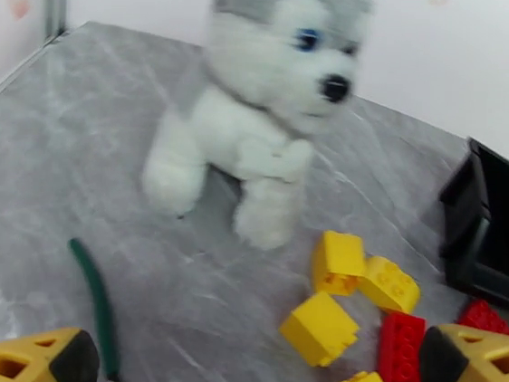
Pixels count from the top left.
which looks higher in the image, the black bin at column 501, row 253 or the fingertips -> the black bin at column 501, row 253
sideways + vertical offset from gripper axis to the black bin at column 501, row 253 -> right by 0.289 m; down by 0.182 m
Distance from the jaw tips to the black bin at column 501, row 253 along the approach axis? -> roughly 0.225 m
